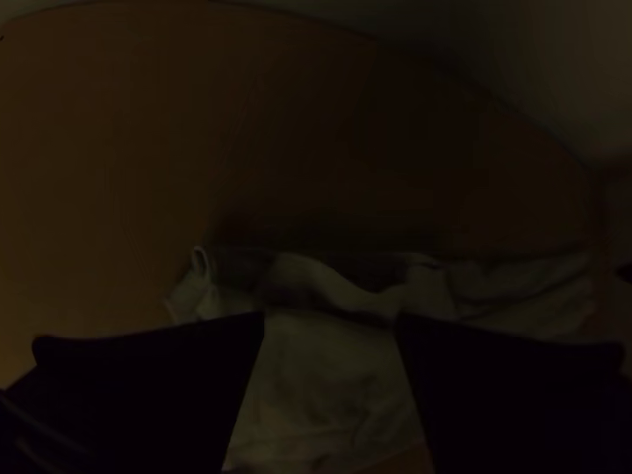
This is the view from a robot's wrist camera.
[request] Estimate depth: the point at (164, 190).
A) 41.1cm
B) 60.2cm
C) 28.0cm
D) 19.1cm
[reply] D
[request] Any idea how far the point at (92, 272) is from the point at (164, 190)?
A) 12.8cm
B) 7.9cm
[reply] B
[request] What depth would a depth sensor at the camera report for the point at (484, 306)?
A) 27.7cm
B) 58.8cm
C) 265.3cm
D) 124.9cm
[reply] A
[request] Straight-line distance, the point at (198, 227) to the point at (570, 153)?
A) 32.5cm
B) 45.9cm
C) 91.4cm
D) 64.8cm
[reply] D
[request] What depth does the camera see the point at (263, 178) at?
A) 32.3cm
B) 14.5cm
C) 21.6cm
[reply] C
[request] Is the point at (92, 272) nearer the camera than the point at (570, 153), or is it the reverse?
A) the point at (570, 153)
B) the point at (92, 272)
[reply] B
